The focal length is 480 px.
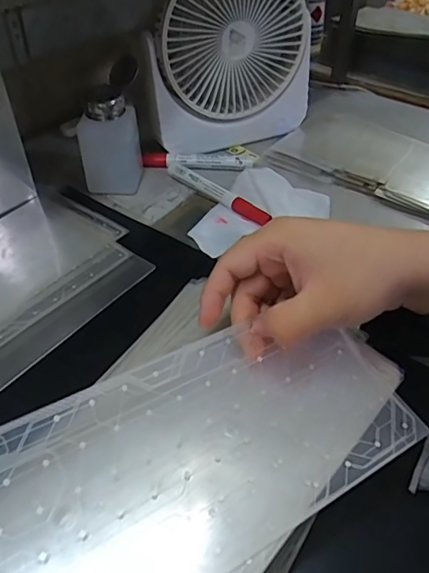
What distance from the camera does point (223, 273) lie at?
296 mm

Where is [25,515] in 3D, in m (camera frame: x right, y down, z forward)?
(-0.090, 0.109, 0.236)

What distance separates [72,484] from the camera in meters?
0.247

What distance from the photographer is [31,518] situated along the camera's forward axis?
23.6cm

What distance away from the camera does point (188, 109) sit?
1.720 feet

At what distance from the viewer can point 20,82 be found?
0.598 meters

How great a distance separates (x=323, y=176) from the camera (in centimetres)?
53.2

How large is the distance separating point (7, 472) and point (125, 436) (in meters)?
0.059

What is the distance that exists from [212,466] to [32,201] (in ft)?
1.122

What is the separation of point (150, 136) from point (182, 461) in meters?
0.403

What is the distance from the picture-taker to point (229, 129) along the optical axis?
55.7 centimetres

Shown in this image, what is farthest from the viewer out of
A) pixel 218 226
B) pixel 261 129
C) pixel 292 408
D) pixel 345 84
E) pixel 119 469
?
pixel 345 84

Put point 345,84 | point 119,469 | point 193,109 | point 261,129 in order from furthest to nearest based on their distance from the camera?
point 345,84
point 261,129
point 193,109
point 119,469

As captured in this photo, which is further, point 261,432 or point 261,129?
point 261,129

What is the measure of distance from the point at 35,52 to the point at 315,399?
547 millimetres

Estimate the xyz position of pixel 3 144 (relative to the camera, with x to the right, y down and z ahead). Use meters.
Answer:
(-0.195, -0.131, 0.440)

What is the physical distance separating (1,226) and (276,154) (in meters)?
0.311

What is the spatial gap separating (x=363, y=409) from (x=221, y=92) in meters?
0.399

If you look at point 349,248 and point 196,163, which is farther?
point 196,163

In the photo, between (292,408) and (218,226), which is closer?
(292,408)

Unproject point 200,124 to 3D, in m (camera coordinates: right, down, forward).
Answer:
(-0.016, -0.187, 0.541)

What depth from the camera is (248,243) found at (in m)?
0.288

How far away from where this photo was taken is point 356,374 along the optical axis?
0.305 metres
